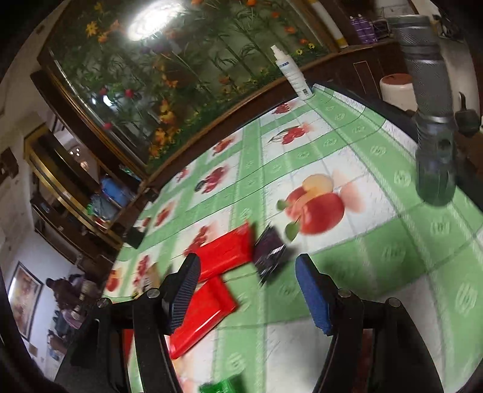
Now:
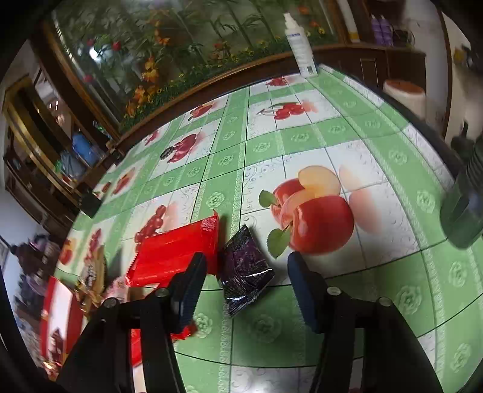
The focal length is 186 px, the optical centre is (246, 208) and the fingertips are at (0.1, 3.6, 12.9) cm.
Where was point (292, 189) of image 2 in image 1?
[299, 194]
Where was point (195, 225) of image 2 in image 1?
[230, 233]
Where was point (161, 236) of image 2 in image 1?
[204, 247]
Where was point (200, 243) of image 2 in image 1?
[236, 244]
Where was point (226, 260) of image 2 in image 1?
[256, 250]
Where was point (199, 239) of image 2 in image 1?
[235, 242]
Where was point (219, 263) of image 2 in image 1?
[253, 254]
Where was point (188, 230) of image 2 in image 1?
[225, 238]
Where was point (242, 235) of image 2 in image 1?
[267, 232]
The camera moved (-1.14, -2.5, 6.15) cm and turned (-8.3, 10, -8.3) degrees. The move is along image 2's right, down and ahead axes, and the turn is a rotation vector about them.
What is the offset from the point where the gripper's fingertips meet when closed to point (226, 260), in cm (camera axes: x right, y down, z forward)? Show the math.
Match in image 1: (256, 250)
Lens distortion: small
With the camera's turn undone = (256, 250) rotated by (8.3, -10, 8.3) degrees = (219, 221)
Shift in y = 221 - 260 = -39 px
Pixels from centre = 221 - 208 = 13 px
Depth = (focal length * move down - pixels from centre * move ahead) / shift = (186 * (-2.5) - 13 * 6.15) / (-39) = (-465 - 79.95) / (-39) = -544.95 / (-39) = 14.0 cm
Right of the camera = (x - centre x) * depth / focal length = (226 - 246) * 14.0 / 186 = -1.5 cm
Down from the camera = (y - centre y) * depth / focal length = (260 - 208) * 14.0 / 186 = 3.9 cm
From the fingertips = (right, down, depth) - fingertips = (-1.5, 3.9, 14.0) - (0.1, 3.6, 12.9) = (-1.6, 0.3, 1.1) cm
Is that point where the fingertips would close? maybe
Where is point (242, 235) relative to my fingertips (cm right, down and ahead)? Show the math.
Match in image 1: (267, 232)
Lens distortion: small
With the camera's turn undone = (267, 232) rotated by (8.3, -10, 8.3) degrees = (233, 205)
Shift in y = 205 - 235 = -30 px
Pixels from centre = 205 - 208 = -3 px
Depth = (focal length * move down - pixels from centre * move ahead) / shift = (186 * (-2.5) - (-3) * 6.15) / (-30) = (-465 - (-18.45)) / (-30) = -446.55 / (-30) = 14.9 cm
Right of the camera = (x - centre x) * depth / focal length = (242 - 246) * 14.9 / 186 = -0.3 cm
Down from the camera = (y - centre y) * depth / focal length = (235 - 208) * 14.9 / 186 = 2.2 cm
From the fingertips = (right, down, depth) - fingertips = (-0.3, 2.2, 14.9) - (0.1, 3.6, 12.9) = (-0.4, -1.4, 2.0) cm
Is that point where the fingertips would close? no
